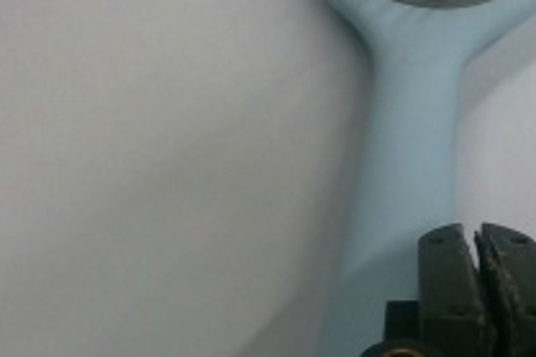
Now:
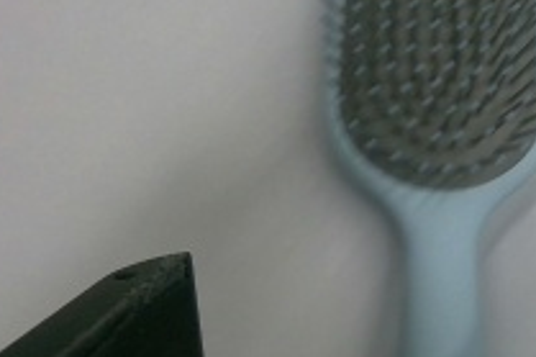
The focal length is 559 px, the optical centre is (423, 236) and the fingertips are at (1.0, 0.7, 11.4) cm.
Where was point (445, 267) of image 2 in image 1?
[419, 87]
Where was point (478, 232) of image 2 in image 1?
[463, 63]
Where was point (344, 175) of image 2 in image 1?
out of view
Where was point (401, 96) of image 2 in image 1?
out of view
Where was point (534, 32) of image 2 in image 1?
out of view
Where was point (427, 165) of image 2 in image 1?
out of view
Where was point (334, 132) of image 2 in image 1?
out of view
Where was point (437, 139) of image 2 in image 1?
out of view
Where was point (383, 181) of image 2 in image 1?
out of view
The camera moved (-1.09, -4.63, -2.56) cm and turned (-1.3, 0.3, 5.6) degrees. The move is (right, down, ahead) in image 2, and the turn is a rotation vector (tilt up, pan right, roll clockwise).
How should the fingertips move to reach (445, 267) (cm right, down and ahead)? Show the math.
Match in image 1: (419, 87)
Lens distortion: small
Without the rotation = (419, 87) rotated by (1.3, -0.3, -5.6) degrees = (401, 75)
Shift in y = 75 − 267 = -192 px
Pixels from centre = 75 − 236 = -161 px
Depth = (focal length × move down − pixels from centre × move ahead) / shift = (559 × (-4.63) − (-161) × (-2.56)) / (-192) = (-2588.17 − 412.16) / (-192) = -3000.33 / (-192) = 15.6 cm
Right of the camera = (x − centre x) × depth / focal length = (445 − 423) × 15.6 / 559 = 0.6 cm
Down from the camera = (y − centre y) × depth / focal length = (267 − 236) × 15.6 / 559 = 0.9 cm
From the fingertips = (right, down, depth) − fingertips = (0.6, 0.9, 15.6) − (1.0, 0.7, 11.4) = (-0.4, 0.2, 4.2) cm
Is that point where the fingertips would close? no
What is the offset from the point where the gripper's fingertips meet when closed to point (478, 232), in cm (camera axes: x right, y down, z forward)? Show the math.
Match in image 1: (463, 63)
Lens distortion: small
Without the rotation = (463, 63) rotated by (1.3, -0.3, -5.6) degrees = (443, 46)
Shift in y = 46 − 232 = -186 px
Pixels from centre = 46 − 236 = -190 px
Depth = (focal length × move down − pixels from centre × move ahead) / shift = (559 × (-4.63) − (-190) × (-2.56)) / (-186) = (-2588.17 − 486.4) / (-186) = -3074.57 / (-186) = 16.5 cm
Right of the camera = (x − centre x) × depth / focal length = (478 − 423) × 16.5 / 559 = 1.6 cm
Down from the camera = (y − centre y) × depth / focal length = (232 − 236) × 16.5 / 559 = -0.1 cm
From the fingertips = (right, down, depth) − fingertips = (1.6, -0.1, 16.5) − (1.0, 0.7, 11.4) = (0.6, -0.8, 5.1) cm
Is that point where the fingertips would close? no
